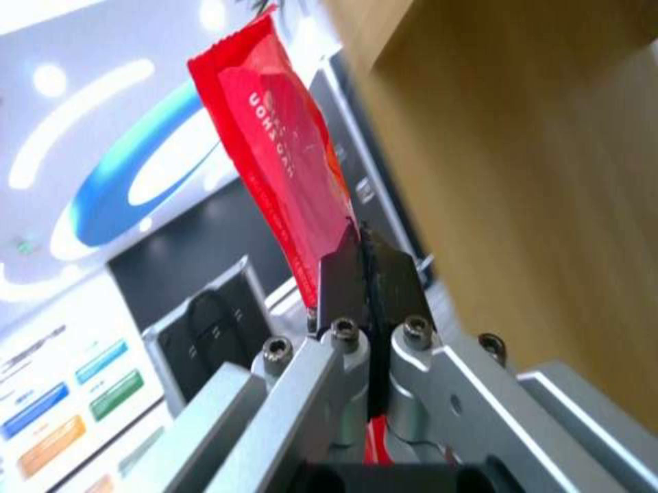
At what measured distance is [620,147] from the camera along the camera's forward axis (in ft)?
1.111
